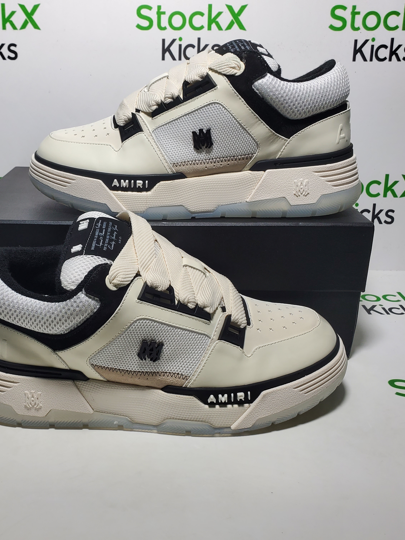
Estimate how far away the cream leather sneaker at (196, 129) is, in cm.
48.7
